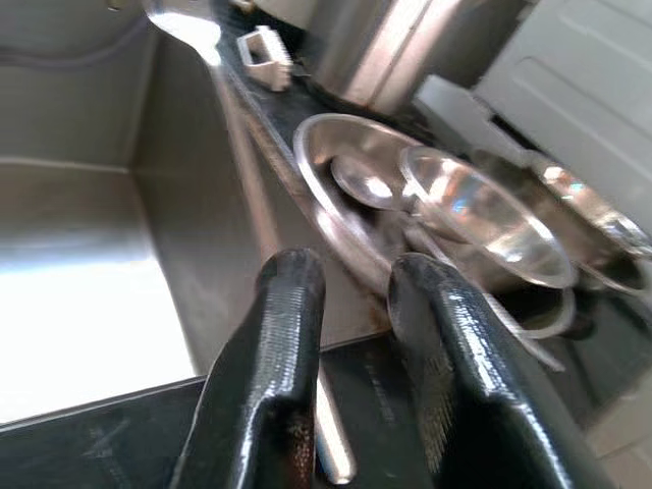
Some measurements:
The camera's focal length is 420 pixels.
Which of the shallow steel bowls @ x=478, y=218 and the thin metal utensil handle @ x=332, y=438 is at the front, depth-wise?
thin metal utensil handle
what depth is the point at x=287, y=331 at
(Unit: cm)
6
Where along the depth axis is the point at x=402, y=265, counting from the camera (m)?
0.09
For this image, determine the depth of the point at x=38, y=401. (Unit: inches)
13
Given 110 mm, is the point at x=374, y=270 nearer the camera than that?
No
